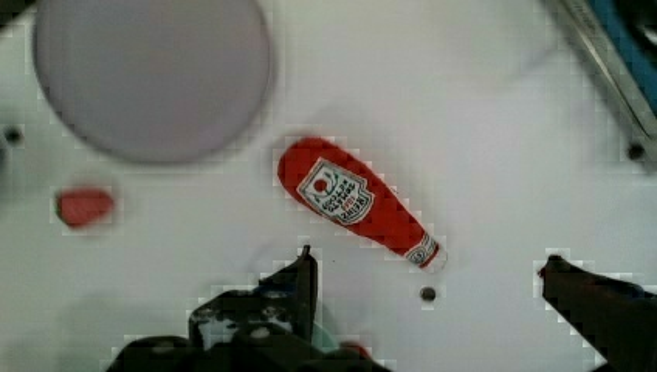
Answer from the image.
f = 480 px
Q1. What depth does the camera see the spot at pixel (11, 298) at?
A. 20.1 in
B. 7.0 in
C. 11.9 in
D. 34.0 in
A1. A

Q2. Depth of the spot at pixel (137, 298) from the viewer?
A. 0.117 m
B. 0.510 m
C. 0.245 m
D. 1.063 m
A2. B

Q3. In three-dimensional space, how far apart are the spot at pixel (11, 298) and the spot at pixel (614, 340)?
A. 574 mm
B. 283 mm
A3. A

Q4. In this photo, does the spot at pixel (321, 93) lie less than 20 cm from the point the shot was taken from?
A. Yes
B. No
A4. B

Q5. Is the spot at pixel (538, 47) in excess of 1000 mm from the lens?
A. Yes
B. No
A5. B

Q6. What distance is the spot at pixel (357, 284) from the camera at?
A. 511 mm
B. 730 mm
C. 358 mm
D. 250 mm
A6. A

